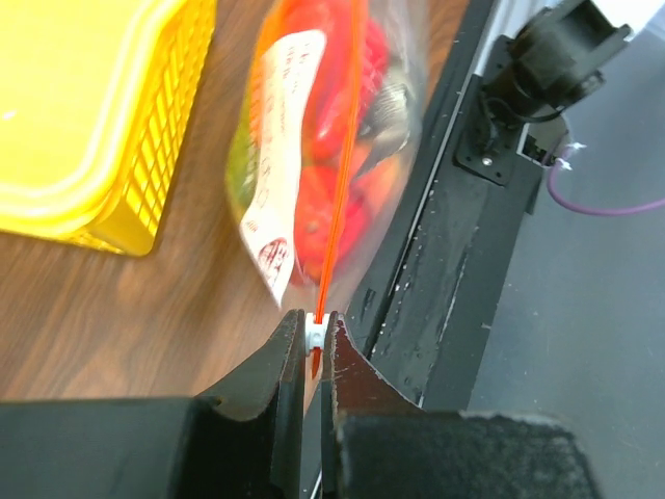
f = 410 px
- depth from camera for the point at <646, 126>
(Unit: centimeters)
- roughly 54.7 centimeters
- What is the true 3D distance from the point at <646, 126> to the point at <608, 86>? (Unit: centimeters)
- roughly 7.6 centimeters
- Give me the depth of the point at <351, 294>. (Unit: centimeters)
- roughly 39.8 centimeters
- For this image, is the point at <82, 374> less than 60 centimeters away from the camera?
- yes
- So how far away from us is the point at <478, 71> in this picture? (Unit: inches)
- roughly 19.6 inches
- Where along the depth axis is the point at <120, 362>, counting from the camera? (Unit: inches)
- roughly 13.2 inches
